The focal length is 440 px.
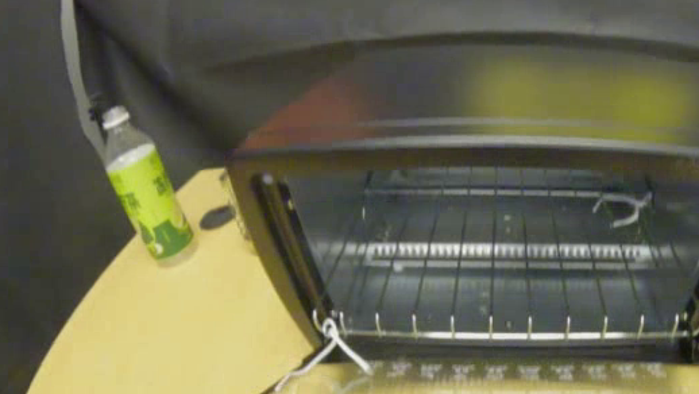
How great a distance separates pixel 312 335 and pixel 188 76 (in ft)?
1.828

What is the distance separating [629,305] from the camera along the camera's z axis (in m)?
0.247

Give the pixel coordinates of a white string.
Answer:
(333,342)

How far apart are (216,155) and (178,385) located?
47.3cm

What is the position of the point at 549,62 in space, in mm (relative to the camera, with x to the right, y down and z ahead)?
(131, -117, 283)

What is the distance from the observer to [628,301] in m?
0.250

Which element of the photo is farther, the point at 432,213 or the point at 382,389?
the point at 432,213

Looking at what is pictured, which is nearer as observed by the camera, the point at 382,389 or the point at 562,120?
the point at 562,120

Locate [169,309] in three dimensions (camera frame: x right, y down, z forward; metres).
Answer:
(-0.193, 0.114, 0.417)

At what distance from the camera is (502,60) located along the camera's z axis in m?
0.299

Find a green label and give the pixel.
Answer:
(147,186)

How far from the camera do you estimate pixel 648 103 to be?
0.194m

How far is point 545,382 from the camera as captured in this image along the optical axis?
244 mm

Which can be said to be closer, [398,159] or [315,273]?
[398,159]

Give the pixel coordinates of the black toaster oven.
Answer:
[517,153]

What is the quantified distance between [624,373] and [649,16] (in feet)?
1.685

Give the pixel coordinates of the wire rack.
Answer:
(505, 288)

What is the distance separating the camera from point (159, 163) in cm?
44.8

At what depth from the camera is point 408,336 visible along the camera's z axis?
28.1 cm

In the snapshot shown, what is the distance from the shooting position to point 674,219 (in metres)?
0.237

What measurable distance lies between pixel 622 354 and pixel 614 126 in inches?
7.23
